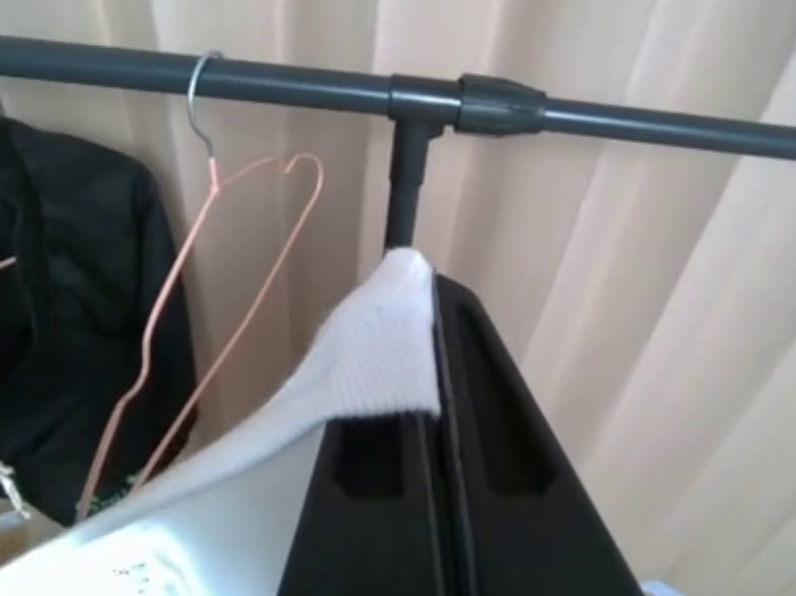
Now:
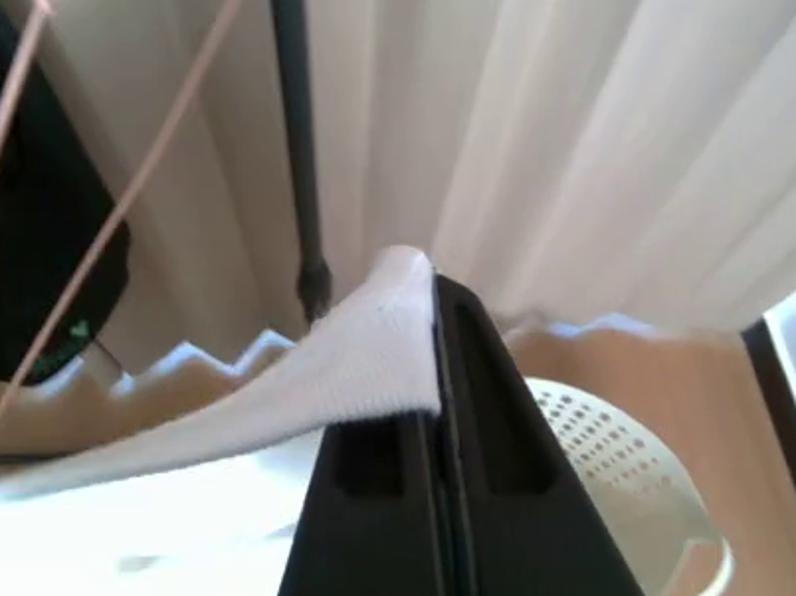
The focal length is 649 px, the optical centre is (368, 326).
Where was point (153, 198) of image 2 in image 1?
[227, 381]
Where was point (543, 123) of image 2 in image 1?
[592, 365]
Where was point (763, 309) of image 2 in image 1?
out of view
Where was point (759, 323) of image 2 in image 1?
out of view
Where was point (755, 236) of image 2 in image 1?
out of view
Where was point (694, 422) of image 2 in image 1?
out of view
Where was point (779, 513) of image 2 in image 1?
out of view
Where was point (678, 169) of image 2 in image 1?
[720, 427]
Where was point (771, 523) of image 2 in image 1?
out of view
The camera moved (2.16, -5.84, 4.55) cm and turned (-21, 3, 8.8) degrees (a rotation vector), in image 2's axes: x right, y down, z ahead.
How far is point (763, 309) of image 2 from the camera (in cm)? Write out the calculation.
Match in image 1: out of view, so can't triangulate
Depth ≈ 143.7 cm
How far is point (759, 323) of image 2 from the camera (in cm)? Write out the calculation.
Match in image 1: out of view, so can't triangulate
Depth ≈ 149.7 cm
